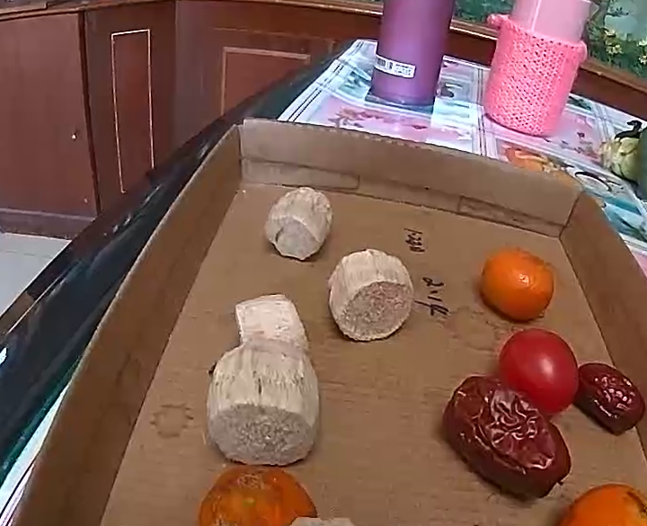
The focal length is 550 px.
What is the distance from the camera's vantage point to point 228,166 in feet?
0.953

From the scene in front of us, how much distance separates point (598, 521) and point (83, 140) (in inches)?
60.01

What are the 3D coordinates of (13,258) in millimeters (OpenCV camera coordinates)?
(-929, -60, 1495)

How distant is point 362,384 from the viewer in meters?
0.193

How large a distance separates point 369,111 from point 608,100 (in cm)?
103.2

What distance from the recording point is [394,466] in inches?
6.49

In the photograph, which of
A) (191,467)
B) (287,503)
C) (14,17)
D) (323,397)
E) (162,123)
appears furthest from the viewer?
(162,123)

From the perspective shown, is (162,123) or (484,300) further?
(162,123)

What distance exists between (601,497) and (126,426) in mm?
148

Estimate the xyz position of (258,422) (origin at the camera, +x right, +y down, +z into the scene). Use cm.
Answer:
(-1.8, 4.3, 14.7)

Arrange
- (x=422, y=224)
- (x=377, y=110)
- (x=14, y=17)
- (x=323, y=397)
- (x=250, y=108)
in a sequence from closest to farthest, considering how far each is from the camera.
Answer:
(x=323, y=397) → (x=422, y=224) → (x=250, y=108) → (x=377, y=110) → (x=14, y=17)

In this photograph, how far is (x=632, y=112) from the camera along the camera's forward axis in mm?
1213

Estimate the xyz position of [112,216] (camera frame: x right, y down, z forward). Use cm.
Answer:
(-11.6, -3.0, 29.3)

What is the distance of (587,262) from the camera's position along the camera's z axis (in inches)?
11.00

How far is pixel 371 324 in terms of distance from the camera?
8.21 inches

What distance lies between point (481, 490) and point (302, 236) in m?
0.133

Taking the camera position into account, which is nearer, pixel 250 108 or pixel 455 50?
pixel 250 108

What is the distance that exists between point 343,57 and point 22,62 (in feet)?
3.731

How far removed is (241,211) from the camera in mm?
292

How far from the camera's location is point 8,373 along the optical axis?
182 millimetres

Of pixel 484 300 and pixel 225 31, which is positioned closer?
pixel 484 300

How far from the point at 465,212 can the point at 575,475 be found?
180 mm

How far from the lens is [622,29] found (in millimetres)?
1199
